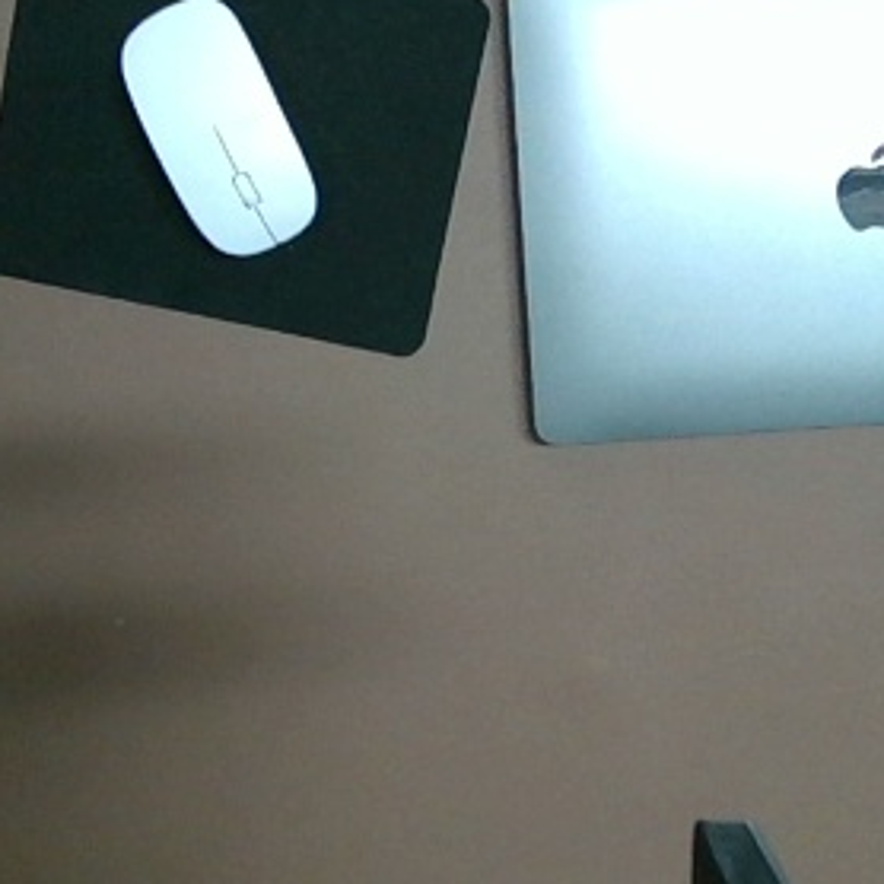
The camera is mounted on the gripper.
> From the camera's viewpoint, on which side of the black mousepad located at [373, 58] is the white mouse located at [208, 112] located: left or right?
left
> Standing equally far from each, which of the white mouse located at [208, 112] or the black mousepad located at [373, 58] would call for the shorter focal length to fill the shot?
the black mousepad
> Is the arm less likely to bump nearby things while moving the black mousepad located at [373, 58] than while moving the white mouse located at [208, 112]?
no
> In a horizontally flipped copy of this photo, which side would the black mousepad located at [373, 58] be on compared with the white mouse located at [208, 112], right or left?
left
